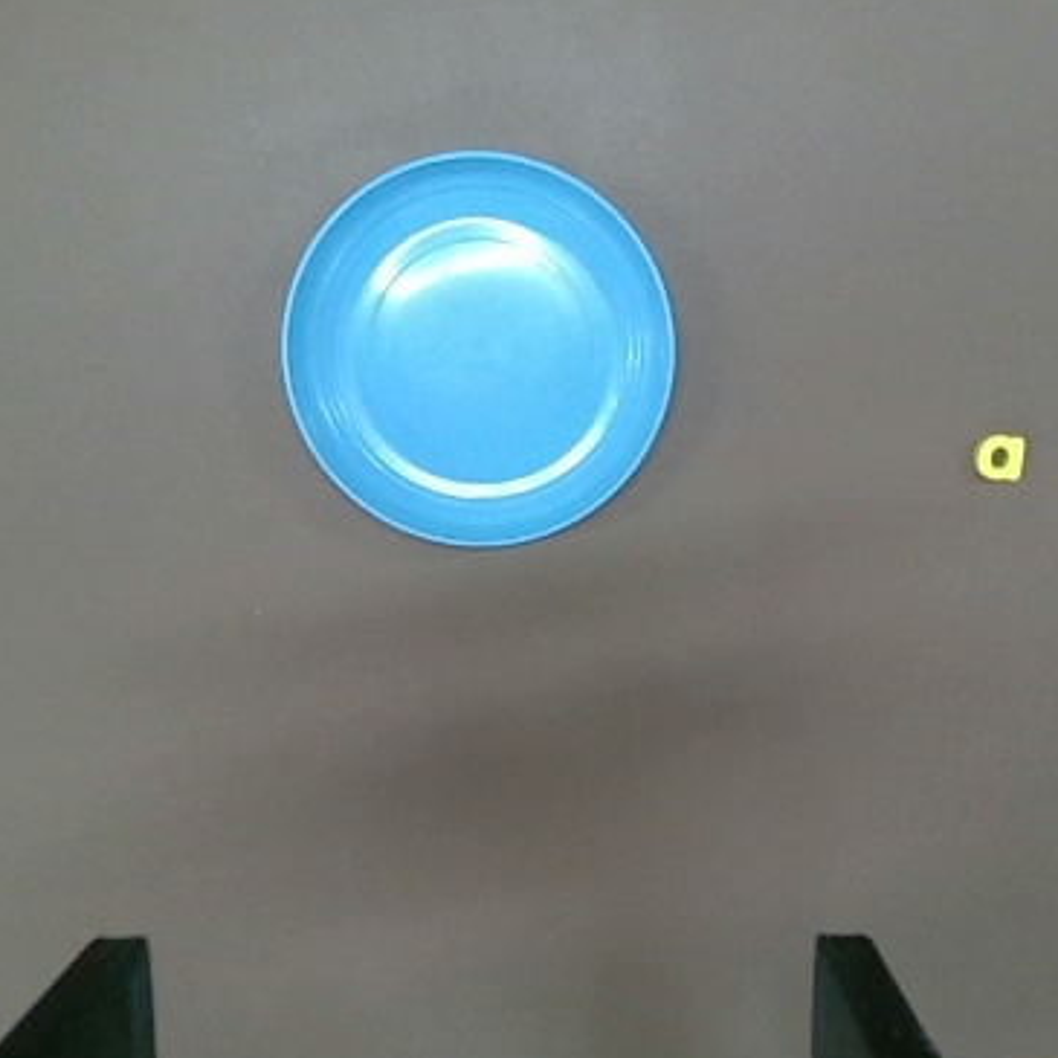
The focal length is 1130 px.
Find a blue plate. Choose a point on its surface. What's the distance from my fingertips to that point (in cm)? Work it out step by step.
Where the fingertips would meet: pixel (486, 959), depth ≈ 16.4 cm
Blue plate: pixel (479, 334), depth ≈ 58.5 cm
Forward = object depth - fingertip depth = 58.5 - 16.4 = 42.1 cm
Right of the fingertips ≈ -3.0 cm
Down from the fingertips ≈ -16.6 cm
Total distance = √(forward² + right² + down²) = √(42.1² + (-3.0)² + (-16.6)²) = 45.4 cm
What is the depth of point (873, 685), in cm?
63.4
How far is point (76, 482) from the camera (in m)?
0.59
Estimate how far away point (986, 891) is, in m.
0.66
